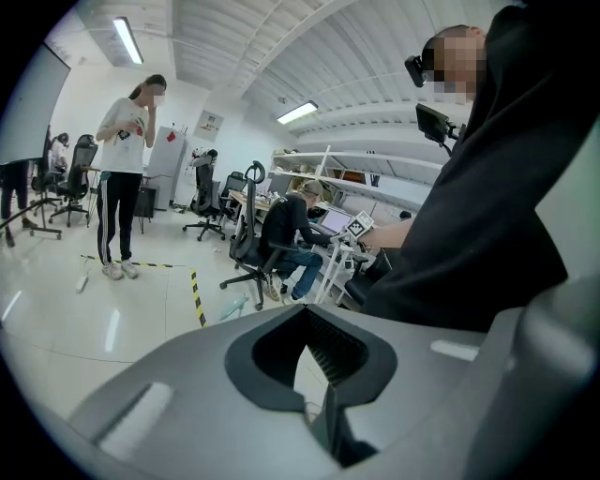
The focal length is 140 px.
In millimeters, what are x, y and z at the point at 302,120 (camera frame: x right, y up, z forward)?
(9, 2914, 2939)

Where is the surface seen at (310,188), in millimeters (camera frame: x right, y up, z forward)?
(80, 440, 1245)

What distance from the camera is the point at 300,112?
2043 millimetres

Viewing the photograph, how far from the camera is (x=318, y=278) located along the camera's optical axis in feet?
6.793

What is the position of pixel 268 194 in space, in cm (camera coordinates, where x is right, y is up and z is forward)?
(-61.8, 79.4, 252.5)

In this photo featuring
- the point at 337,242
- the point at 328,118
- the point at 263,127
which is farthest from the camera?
the point at 263,127

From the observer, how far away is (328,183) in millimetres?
2381

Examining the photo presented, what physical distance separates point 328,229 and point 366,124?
2428 mm

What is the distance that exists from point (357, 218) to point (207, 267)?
61.12 inches

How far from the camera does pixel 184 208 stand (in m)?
2.504

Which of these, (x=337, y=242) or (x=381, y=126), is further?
(x=381, y=126)

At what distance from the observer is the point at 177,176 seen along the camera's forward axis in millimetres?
2217

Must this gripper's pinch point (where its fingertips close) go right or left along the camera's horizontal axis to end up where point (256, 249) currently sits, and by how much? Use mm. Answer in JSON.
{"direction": "left", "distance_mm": 382}

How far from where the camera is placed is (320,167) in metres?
2.187

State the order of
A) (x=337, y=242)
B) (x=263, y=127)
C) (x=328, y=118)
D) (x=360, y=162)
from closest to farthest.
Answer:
(x=337, y=242)
(x=360, y=162)
(x=328, y=118)
(x=263, y=127)

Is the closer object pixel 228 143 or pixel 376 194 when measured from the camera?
pixel 376 194

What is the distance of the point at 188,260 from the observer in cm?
131.6

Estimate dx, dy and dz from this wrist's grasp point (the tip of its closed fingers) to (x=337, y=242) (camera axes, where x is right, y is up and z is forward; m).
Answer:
(0.147, 0.031, 0.503)

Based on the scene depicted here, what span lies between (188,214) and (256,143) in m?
2.262

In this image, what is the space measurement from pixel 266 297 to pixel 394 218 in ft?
9.869

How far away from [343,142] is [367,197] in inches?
58.54

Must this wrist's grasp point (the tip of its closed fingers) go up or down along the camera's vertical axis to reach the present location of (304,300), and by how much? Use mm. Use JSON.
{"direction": "down", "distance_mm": 642}

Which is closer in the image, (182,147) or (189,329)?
(189,329)

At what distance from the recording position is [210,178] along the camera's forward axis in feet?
5.162

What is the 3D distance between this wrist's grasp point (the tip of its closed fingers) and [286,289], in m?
1.505

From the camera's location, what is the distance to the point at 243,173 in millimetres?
3100

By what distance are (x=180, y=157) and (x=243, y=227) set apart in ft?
8.533
